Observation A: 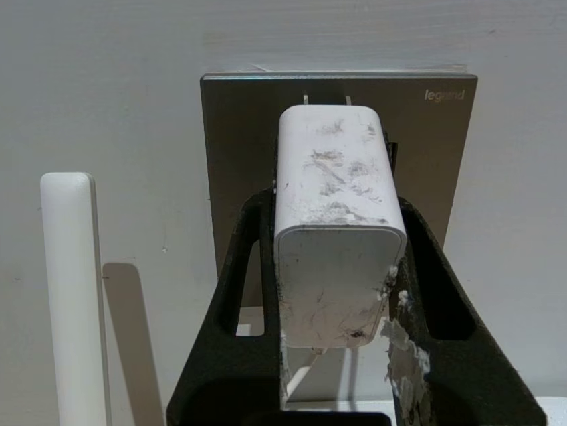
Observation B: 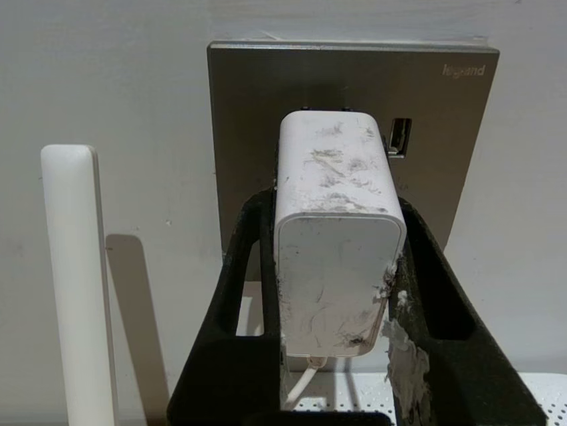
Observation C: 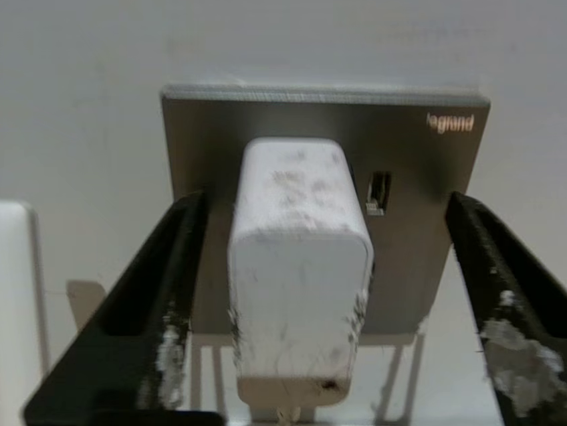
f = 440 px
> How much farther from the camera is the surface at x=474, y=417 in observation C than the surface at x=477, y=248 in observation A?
27 mm
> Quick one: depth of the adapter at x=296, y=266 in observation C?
91 mm
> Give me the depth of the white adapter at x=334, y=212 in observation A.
99 mm
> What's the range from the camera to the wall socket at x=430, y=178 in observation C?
122 mm
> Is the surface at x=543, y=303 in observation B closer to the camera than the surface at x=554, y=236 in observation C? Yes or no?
no
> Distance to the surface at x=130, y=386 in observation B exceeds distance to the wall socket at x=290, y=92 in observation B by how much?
82 mm
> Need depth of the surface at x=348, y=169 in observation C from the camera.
121 mm
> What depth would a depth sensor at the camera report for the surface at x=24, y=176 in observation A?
149 mm
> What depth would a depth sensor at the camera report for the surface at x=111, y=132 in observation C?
126 mm
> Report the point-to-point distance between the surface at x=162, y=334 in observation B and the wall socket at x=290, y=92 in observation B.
123 mm
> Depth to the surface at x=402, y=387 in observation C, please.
185 mm
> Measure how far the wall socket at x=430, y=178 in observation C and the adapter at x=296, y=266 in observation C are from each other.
54 mm
